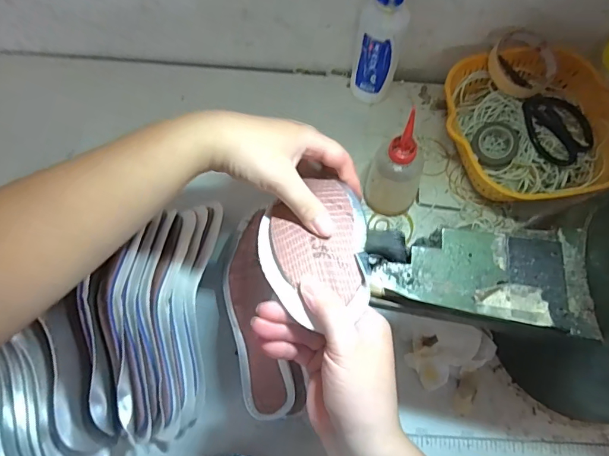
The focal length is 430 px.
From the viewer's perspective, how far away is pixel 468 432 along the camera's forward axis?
1.551 ft

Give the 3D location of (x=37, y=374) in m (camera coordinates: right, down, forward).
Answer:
(-0.261, 0.143, 0.443)

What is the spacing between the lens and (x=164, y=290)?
466 mm

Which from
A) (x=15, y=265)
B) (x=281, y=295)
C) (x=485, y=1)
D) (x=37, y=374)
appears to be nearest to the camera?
(x=15, y=265)

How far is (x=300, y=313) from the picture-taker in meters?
0.32

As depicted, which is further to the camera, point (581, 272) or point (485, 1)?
point (485, 1)

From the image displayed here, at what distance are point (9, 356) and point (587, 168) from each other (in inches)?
26.90

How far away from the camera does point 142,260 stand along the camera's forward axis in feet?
1.52

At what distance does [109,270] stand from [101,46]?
1.088ft

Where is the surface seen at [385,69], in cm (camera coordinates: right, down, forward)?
(10.2, -19.9, 53.1)

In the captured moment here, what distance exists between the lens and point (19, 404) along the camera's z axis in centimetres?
43.5

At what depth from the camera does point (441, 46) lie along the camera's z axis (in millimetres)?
551

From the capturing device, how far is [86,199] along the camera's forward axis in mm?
278

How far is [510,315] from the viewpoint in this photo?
32.9 cm

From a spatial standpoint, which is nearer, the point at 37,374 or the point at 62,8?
the point at 37,374

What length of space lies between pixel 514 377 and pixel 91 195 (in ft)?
1.53

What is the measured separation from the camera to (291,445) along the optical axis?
480 millimetres

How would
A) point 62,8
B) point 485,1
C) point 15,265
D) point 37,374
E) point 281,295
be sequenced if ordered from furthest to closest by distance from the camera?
point 62,8
point 485,1
point 37,374
point 281,295
point 15,265

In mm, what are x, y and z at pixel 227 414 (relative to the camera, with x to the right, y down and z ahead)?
(-85, 206, 492)

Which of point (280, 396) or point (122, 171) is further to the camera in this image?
point (280, 396)

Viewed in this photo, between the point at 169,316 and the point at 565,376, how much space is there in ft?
1.42

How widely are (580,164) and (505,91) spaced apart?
0.448 ft

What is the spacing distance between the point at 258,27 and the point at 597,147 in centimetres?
45.4
